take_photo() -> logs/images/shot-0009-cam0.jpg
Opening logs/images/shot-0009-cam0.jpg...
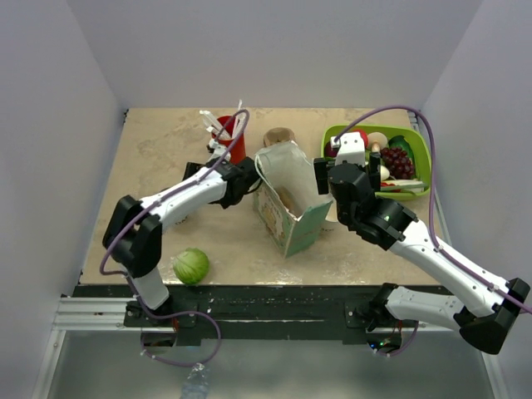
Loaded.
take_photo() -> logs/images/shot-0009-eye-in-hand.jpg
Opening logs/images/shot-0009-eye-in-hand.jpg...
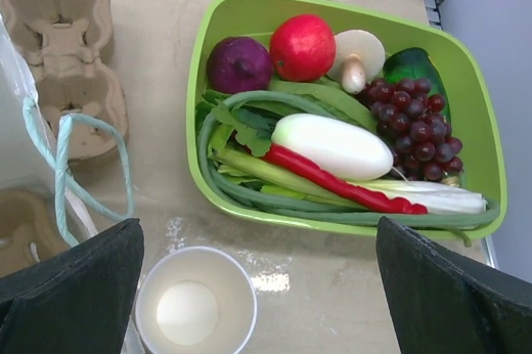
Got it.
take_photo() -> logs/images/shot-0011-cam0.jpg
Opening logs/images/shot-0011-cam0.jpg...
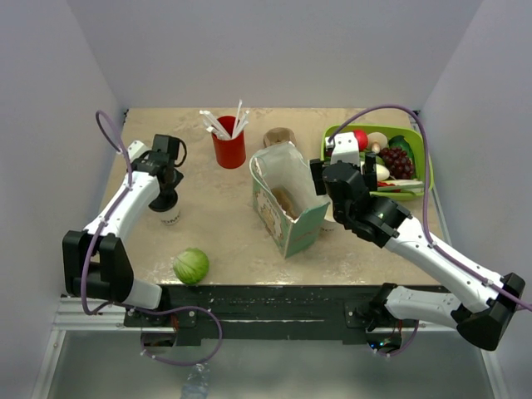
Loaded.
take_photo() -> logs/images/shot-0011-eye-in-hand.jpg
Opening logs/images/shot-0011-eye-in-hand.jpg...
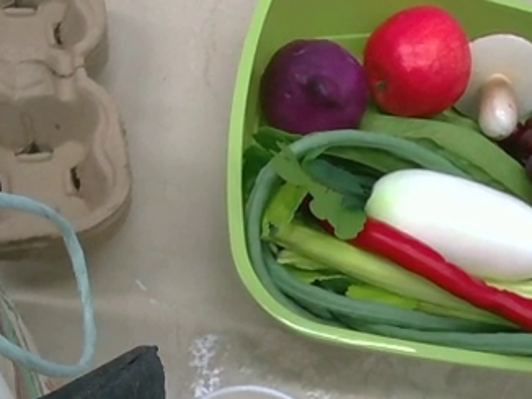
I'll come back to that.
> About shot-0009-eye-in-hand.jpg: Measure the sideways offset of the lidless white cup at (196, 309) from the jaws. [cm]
Left: 6.4 cm.
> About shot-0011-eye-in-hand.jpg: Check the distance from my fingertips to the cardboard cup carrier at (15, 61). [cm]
32.1 cm.
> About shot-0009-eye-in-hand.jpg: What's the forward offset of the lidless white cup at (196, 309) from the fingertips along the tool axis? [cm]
7.1 cm.
